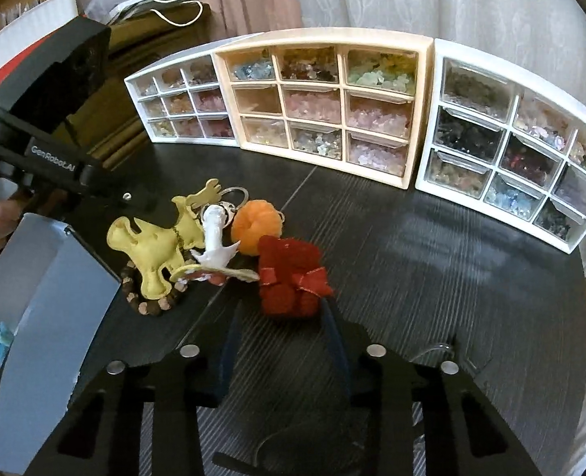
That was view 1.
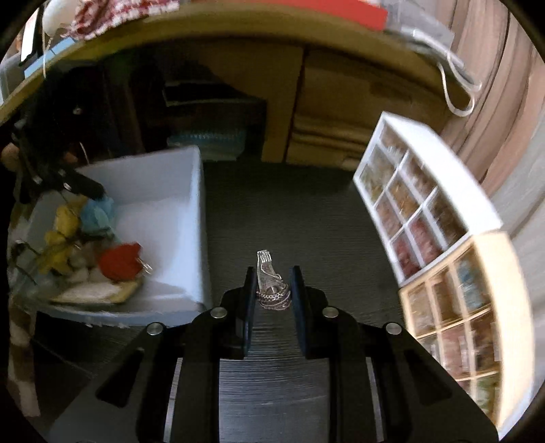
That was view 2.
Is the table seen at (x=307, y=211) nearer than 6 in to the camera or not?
nope

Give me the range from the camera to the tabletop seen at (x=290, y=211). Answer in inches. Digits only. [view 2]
9.8

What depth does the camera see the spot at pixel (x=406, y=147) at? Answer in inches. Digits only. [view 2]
7.4

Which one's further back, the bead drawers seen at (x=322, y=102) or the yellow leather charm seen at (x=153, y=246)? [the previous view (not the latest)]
bead drawers

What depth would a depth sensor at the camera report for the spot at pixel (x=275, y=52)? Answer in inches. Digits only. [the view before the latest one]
6.3

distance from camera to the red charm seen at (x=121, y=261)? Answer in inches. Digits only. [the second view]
6.0

